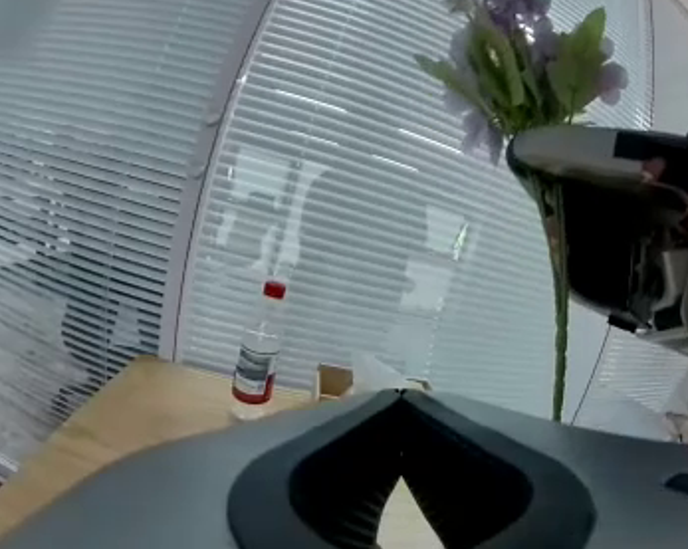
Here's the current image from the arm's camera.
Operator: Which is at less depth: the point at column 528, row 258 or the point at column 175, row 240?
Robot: The point at column 175, row 240
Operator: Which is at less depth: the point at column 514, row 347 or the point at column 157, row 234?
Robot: The point at column 157, row 234
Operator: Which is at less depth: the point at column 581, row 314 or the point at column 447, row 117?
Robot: The point at column 447, row 117
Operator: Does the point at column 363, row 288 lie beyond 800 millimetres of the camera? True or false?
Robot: False
